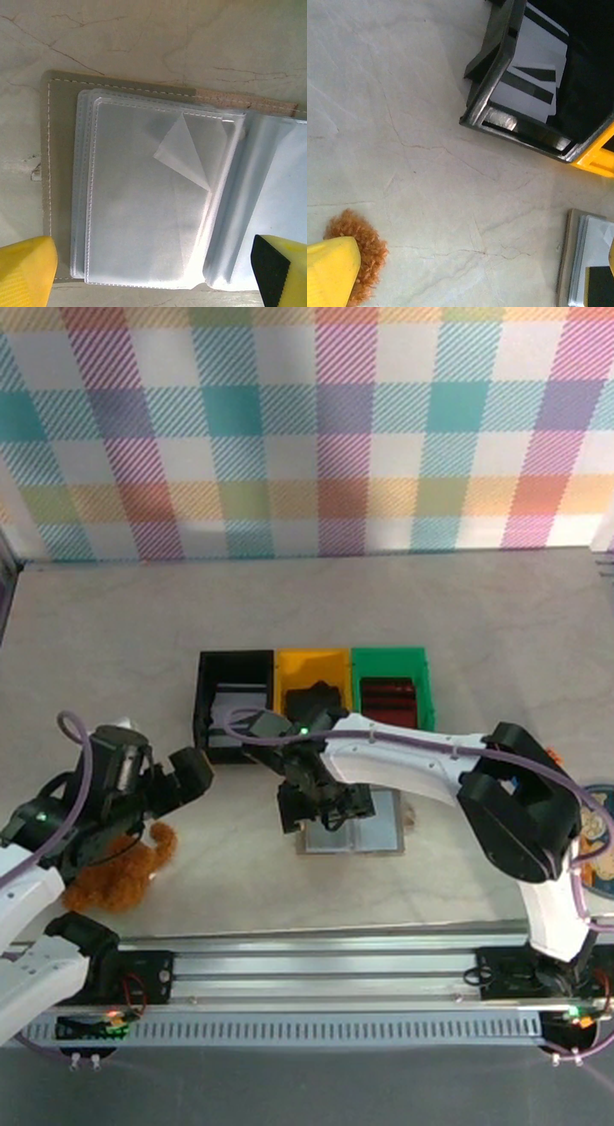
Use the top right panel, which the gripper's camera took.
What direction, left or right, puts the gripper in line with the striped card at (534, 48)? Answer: right
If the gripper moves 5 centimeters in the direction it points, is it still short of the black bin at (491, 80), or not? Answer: yes
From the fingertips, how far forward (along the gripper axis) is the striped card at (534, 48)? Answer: 22 centimeters
